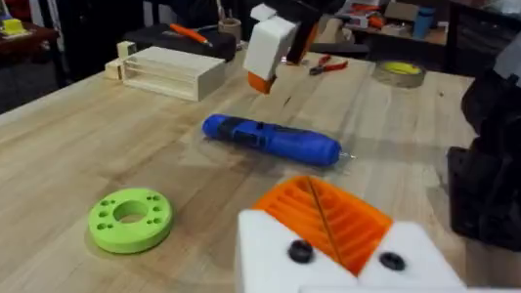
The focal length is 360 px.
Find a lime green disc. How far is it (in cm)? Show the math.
Pixel: (130, 218)
Endpoints: (88, 221), (171, 221)
Span in the image = 171 - 88 = 83 px
Physical span: about 8.7 cm
Distance from the camera = focal length * physical span / span in the image = 360 * 8.7 / 83 = 37.7 cm
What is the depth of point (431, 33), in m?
1.890
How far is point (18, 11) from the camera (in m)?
3.635
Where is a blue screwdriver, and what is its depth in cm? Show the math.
Pixel: (304, 146)
Endpoints: (206, 119), (339, 155)
Span in the image = sqrt((339 - 206)^2 + (155 - 119)^2) = 138 px
Physical span: about 20.2 cm
Distance from the camera = focal length * physical span / span in the image = 360 * 20.2 / 138 = 52.7 cm
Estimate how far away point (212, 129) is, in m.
0.541
